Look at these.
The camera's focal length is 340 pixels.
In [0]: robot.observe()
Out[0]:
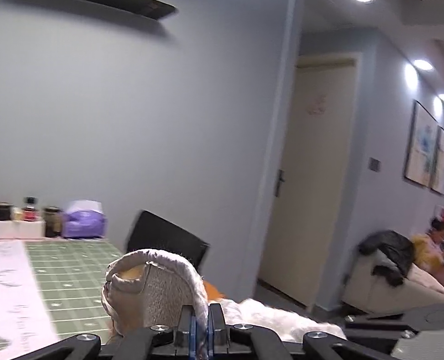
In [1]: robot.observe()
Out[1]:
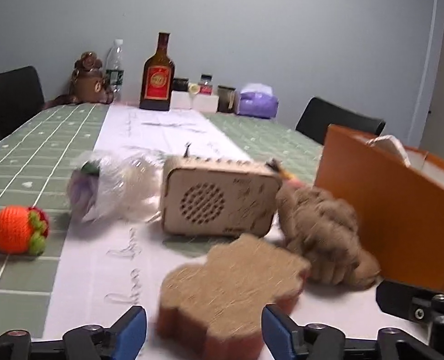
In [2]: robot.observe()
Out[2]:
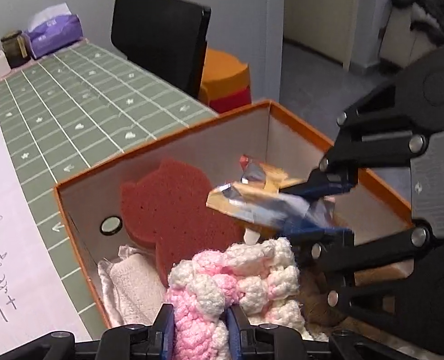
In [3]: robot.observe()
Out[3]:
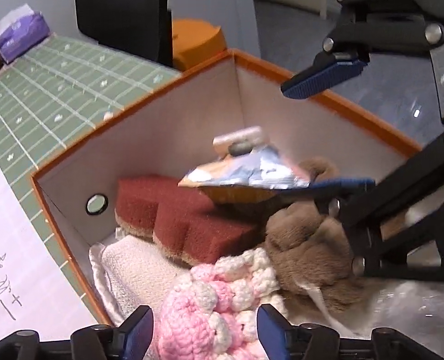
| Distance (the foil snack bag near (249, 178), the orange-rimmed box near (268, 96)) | 0.1 meters |
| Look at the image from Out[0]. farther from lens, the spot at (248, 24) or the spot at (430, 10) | the spot at (430, 10) |
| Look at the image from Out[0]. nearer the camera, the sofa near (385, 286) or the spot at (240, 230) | the spot at (240, 230) |
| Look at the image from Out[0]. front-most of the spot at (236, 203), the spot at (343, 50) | the spot at (236, 203) |
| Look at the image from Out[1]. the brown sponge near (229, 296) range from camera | 0.2 meters |
